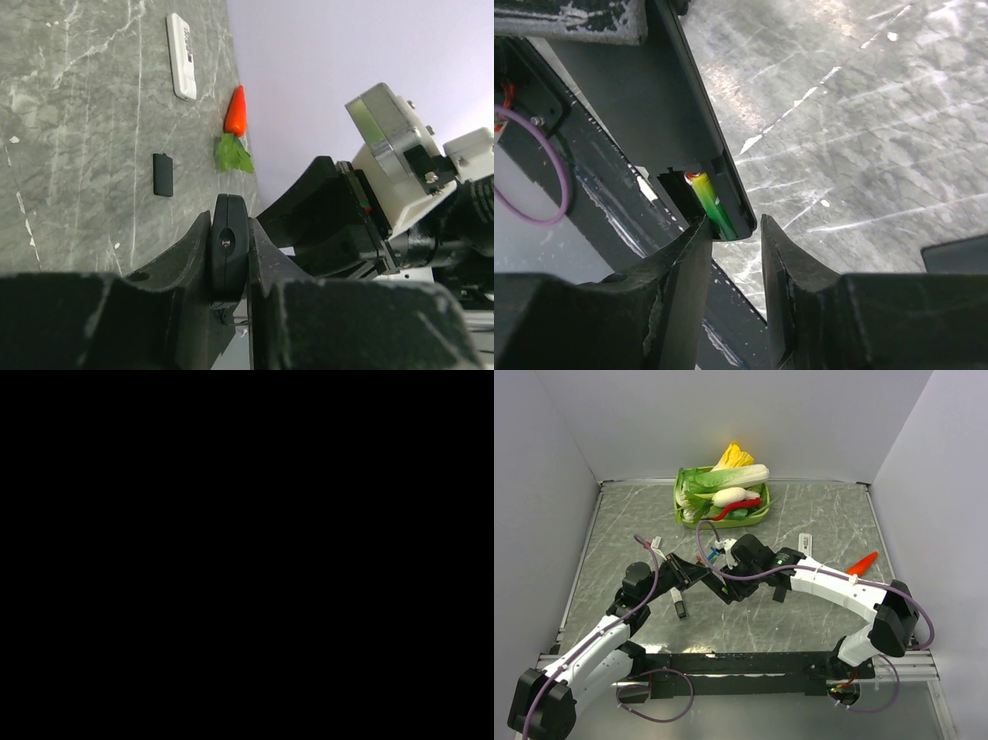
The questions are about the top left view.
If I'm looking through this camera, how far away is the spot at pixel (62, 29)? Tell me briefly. The spot at pixel (62, 29) lies at roughly 295 millimeters from the camera.
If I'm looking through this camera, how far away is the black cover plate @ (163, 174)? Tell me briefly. The black cover plate @ (163, 174) lies at roughly 413 millimeters from the camera.
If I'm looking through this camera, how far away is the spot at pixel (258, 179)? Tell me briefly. The spot at pixel (258, 179) lies at roughly 831 millimeters from the camera.
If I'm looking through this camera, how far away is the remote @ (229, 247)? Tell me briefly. The remote @ (229, 247) lies at roughly 103 millimeters from the camera.
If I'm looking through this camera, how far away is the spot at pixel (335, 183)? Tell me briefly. The spot at pixel (335, 183) lies at roughly 196 millimeters from the camera.
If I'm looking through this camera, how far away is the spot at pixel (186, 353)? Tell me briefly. The spot at pixel (186, 353) lies at roughly 69 millimeters from the camera.
